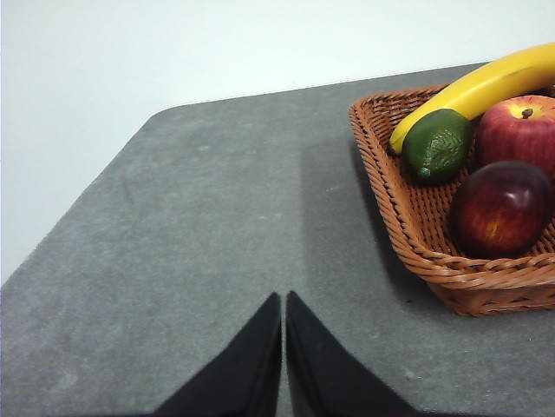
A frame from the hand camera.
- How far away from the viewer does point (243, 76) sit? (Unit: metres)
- 0.684 meters.
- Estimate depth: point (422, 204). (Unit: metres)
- 0.337 meters.
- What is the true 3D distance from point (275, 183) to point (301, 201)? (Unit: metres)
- 0.050 meters.
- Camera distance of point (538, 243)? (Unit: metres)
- 0.280 meters.
